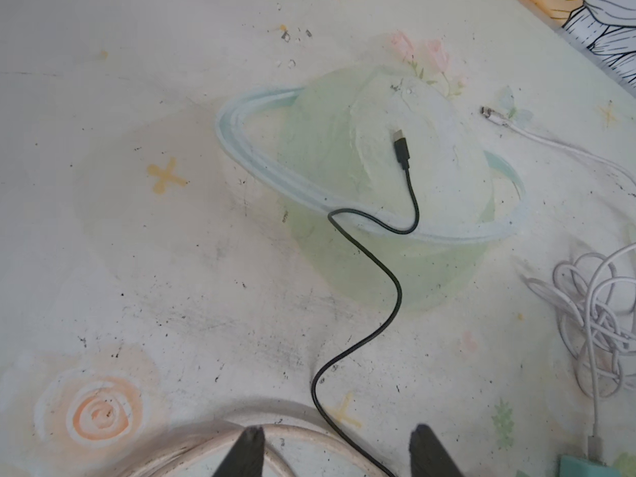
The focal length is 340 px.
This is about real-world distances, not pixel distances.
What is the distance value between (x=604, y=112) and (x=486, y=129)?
0.602ft

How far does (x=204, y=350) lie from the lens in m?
0.212

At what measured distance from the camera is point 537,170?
0.329m

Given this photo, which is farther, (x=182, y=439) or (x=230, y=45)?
(x=230, y=45)

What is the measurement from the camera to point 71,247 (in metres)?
0.205

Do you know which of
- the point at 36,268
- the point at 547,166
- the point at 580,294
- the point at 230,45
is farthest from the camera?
the point at 547,166

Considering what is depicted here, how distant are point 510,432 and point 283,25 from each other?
1.155ft

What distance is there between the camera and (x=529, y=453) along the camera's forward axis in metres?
0.262

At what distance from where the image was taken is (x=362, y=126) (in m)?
0.280

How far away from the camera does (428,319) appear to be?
0.261 m

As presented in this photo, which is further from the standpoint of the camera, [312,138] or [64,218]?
[312,138]

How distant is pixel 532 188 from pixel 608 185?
114 millimetres

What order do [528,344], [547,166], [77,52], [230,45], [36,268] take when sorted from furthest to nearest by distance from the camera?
[547,166] → [528,344] → [230,45] → [77,52] → [36,268]

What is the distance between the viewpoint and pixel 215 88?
0.251 m

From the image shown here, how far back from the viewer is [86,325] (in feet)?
0.652

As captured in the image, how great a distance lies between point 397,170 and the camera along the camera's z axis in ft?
0.923

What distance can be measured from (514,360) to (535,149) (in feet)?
0.645

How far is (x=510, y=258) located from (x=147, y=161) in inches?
11.61

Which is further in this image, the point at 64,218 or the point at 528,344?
the point at 528,344

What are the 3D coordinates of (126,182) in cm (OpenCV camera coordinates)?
(-11.6, -3.2, 22.1)

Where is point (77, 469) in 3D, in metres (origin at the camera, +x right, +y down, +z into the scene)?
(-0.124, 0.113, 0.183)

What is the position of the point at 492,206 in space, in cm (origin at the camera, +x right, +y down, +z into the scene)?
(15.8, -2.7, 30.3)

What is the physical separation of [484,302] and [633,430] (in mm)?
198
